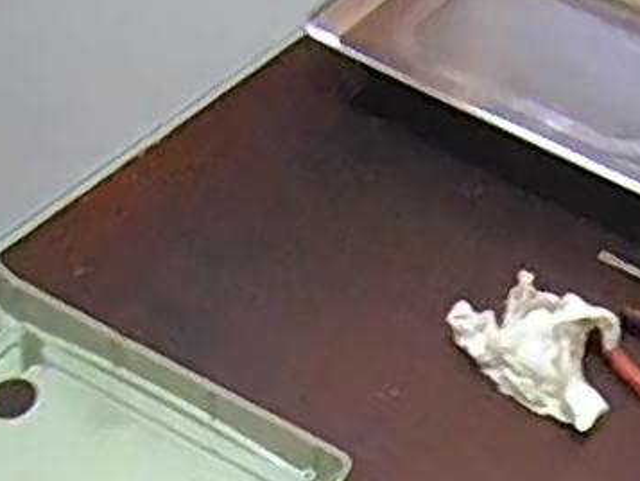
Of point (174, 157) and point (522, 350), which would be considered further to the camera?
point (174, 157)

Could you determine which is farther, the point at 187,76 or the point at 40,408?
the point at 187,76

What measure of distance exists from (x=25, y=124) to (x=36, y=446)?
740mm

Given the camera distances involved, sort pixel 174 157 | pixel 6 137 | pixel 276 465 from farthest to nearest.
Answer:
1. pixel 6 137
2. pixel 174 157
3. pixel 276 465

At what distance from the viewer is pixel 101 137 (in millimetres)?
1349

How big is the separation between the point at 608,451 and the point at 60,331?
1.130ft

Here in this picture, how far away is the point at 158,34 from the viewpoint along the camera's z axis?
1364 millimetres

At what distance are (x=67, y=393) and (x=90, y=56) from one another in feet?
2.495

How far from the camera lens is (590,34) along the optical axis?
866mm

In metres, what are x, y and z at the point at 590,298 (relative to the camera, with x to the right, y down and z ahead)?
(0.179, 0.039, 0.707)

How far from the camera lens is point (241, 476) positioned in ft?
2.011

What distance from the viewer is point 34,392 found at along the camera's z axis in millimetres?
656

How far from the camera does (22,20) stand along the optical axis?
1.291 metres

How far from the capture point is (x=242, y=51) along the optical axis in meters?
1.408

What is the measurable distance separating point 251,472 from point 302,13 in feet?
3.059

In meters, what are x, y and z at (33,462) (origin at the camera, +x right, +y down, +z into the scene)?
(-0.162, 0.125, 0.624)

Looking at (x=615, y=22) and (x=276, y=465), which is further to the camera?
(x=615, y=22)

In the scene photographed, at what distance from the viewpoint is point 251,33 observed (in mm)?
1407

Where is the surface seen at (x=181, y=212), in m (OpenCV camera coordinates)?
(-0.097, -0.020, 0.771)

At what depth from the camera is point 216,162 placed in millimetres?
791

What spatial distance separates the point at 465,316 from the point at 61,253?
0.889 feet

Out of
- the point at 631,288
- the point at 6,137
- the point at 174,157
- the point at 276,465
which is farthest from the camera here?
the point at 6,137

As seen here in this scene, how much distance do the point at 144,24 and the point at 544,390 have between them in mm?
871
